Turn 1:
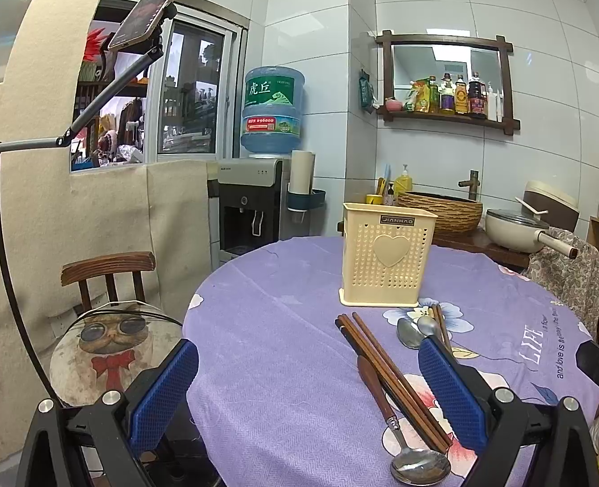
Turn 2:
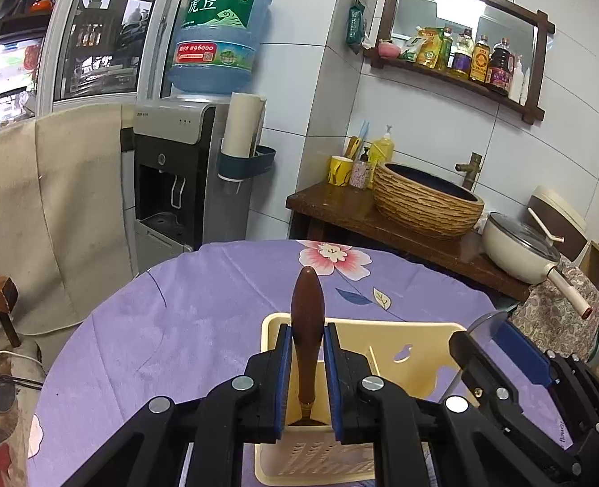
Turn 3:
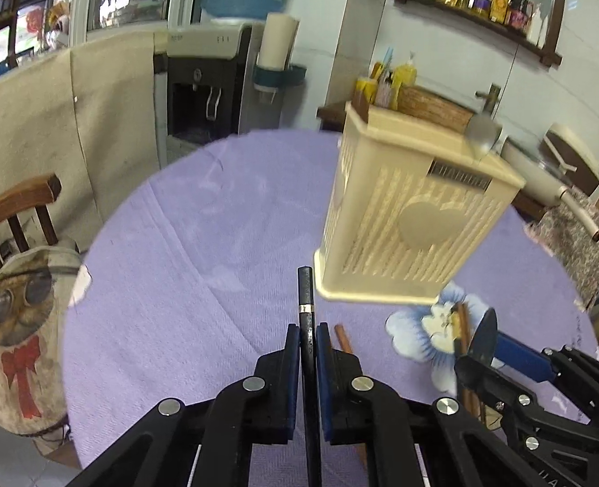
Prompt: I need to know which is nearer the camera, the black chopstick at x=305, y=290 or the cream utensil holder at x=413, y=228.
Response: the black chopstick

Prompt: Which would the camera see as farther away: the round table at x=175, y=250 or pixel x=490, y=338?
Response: The round table at x=175, y=250, by depth.

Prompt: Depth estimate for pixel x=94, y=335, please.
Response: Around 17.4 centimeters.

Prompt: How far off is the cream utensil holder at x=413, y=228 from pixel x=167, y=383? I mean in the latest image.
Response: My estimate is 21.1 centimeters.

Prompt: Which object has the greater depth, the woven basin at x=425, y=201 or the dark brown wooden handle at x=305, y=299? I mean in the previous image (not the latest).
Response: My answer is the woven basin.

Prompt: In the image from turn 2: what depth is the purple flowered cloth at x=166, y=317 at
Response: Depth: 31.2 centimeters.

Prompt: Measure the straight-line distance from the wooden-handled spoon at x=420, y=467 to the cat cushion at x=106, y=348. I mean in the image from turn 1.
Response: It comes to 54.1 centimeters.

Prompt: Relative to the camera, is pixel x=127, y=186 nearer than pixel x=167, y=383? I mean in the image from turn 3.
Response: no

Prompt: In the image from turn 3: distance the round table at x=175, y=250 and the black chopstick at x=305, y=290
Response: Best guess: 18.4 centimeters.

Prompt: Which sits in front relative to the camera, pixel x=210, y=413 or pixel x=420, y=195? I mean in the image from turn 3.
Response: Pixel x=210, y=413 is closest.

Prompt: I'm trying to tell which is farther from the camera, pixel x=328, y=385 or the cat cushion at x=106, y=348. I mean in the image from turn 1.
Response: The cat cushion at x=106, y=348, it's more distant.

